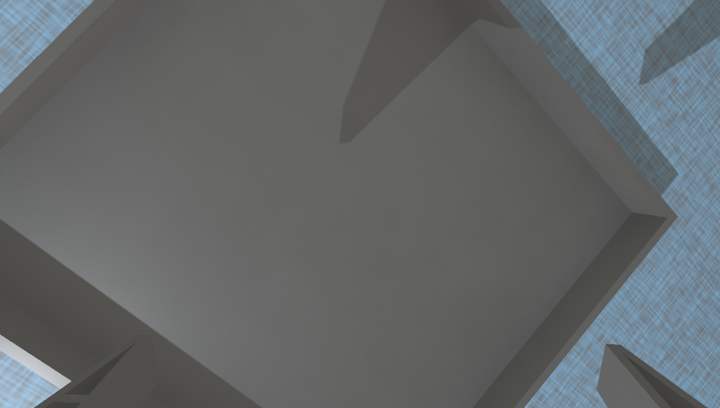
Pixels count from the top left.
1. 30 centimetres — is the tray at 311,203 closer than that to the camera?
Yes
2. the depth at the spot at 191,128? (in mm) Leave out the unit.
175
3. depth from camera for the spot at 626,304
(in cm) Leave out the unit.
23.8
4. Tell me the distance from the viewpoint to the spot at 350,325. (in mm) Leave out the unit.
199
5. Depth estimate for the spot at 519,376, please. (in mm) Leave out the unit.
210
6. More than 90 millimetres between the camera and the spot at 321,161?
Yes
